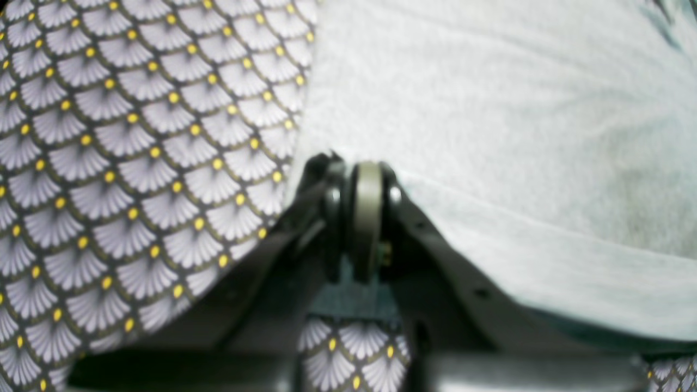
**Question:** am i right that the spot at pixel (287, 232) is further from camera than the spot at pixel (500, 369)
**Answer:** yes

**Question:** So is the spot at pixel (655, 88) further from the camera than 22 cm, would you say?
**Answer:** yes

**Question:** Can you tell how far the spot at pixel (135, 139) is from the camera in cm? Leave out the unit.
**Answer:** 19.0

**Question:** Give me the depth of the spot at pixel (155, 80). Report lengths in cm. Leave out the unit.
**Answer:** 20.1

**Question:** From the camera, how far is the spot at pixel (261, 84) in cm? Leave out the unit.
**Answer:** 21.5

**Question:** From where this photo was taken, how far away is the spot at pixel (216, 148) in cm? Leave out the unit.
**Answer:** 19.9

**Question:** how far the spot at pixel (500, 369) from the spot at pixel (135, 139)
Report lengths in cm. Leave out the unit.
**Answer:** 22.9

